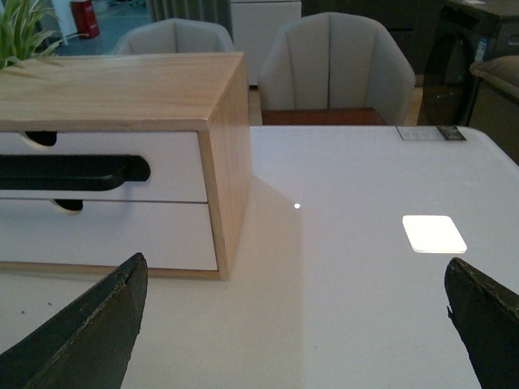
Input: Is it a move to the right to line the TCP up with the handle at pixel (56, 171)?
Output: No
Input: Suppose you drive the end effector forward by 20 inches. Would you still come up short of the handle at pixel (56, 171)?
Output: No
